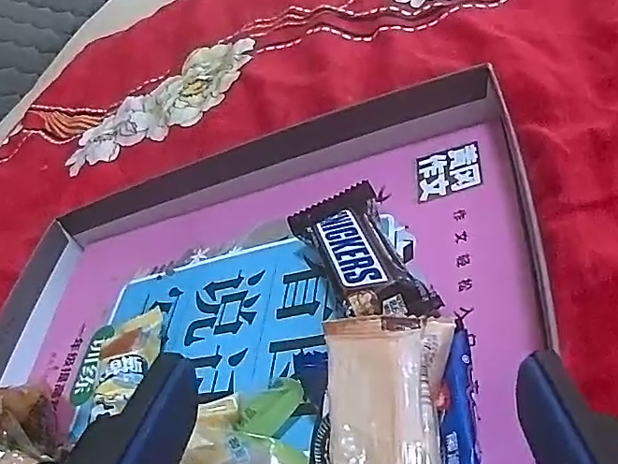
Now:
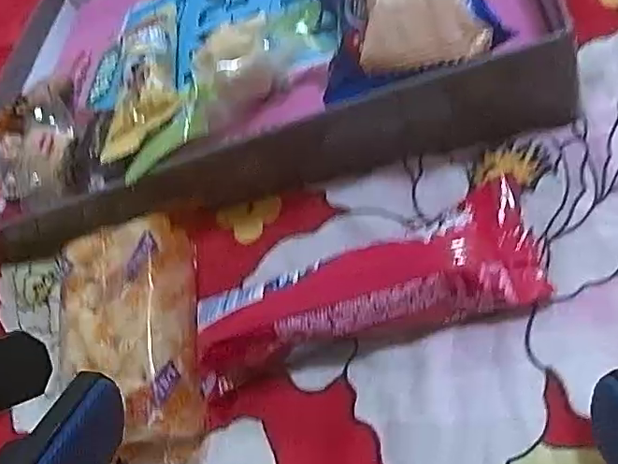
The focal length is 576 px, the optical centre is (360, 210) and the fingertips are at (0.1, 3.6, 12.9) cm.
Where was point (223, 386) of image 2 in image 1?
out of view
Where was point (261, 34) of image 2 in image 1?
[227, 435]
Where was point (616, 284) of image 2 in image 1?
out of view
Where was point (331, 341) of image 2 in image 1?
out of view
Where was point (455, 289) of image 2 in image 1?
out of view
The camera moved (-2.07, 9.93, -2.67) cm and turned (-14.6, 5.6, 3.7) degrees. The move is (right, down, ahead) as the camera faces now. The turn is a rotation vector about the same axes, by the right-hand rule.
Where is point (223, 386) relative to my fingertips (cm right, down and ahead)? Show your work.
Same point in image 1: out of view, so can't triangulate
Depth ≈ 16.8 cm
Right of the camera ≈ -4.2 cm
Down from the camera ≈ 5.4 cm
Offset = (right, down, depth) − fingertips = (-4.2, 5.4, 16.8) − (0.1, 3.6, 12.9) = (-4.3, 1.8, 3.9) cm
Would the fingertips close on that exact spot? no
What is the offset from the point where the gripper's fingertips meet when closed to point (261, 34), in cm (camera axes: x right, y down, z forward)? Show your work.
Same point in image 1: (227, 435)
Lens distortion: too large to triangulate
Depth ≈ 21.1 cm
Right of the camera ≈ -3.8 cm
Down from the camera ≈ -6.8 cm
Offset = (right, down, depth) − fingertips = (-3.8, -6.8, 21.1) − (0.1, 3.6, 12.9) = (-3.9, -10.4, 8.2) cm
Would the fingertips close on that exact spot? no
